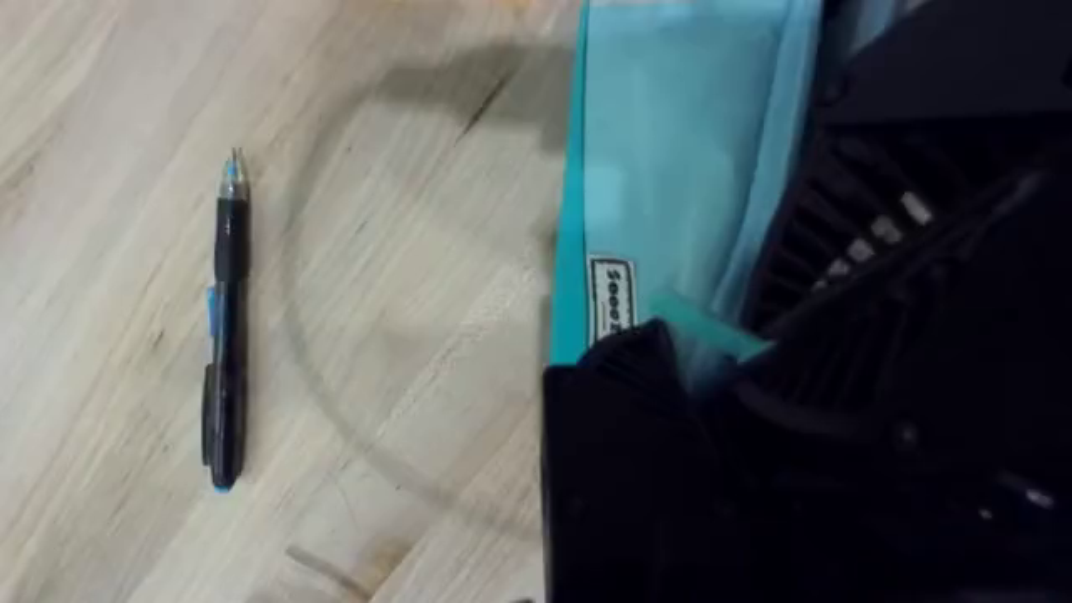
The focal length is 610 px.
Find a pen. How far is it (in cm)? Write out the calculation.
Position in the image: (225, 374)
Endpoints: (220, 489), (236, 150)
Size in the image = √((236 − 220)² + (489 − 150)²) = 339 px
Real size ≈ 14.6 cm
Distance = focal length × real size ÷ size in the image = 610 × 14.6 ÷ 339 = 26.3 cm
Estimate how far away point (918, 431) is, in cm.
8.5
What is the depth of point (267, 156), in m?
0.25
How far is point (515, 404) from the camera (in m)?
0.27
